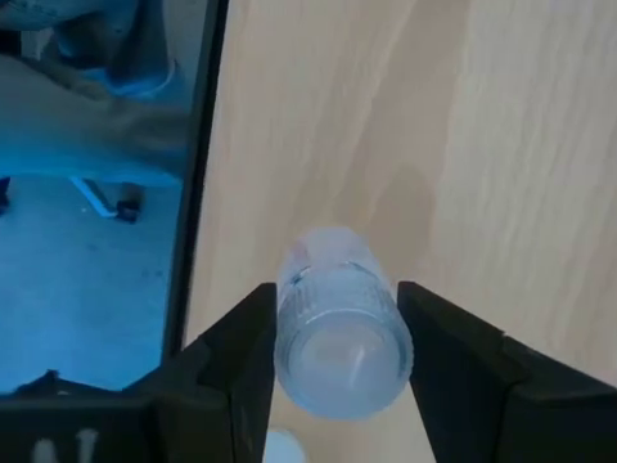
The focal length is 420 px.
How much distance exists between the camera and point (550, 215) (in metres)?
0.174

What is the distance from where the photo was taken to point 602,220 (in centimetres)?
17.1

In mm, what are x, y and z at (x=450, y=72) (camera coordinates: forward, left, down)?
(175, -60, -67)

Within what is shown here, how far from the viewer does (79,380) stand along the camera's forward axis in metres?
1.208

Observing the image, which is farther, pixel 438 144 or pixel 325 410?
pixel 438 144

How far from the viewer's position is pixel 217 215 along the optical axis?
0.195m

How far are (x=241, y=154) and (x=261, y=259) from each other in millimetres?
49

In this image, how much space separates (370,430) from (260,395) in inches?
5.29

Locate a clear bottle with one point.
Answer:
[338,327]

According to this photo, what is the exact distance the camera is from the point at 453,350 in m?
0.079

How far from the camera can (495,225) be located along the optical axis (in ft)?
0.582

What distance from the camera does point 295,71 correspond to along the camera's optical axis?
0.185 meters

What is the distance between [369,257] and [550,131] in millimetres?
110

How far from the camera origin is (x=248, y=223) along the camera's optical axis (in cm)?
19.3

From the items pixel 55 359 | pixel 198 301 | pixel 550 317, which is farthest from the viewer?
pixel 55 359

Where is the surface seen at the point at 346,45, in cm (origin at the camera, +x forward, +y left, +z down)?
(18.0, -1.6, -8.0)

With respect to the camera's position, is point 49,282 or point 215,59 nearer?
point 215,59

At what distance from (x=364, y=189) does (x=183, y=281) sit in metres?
0.099
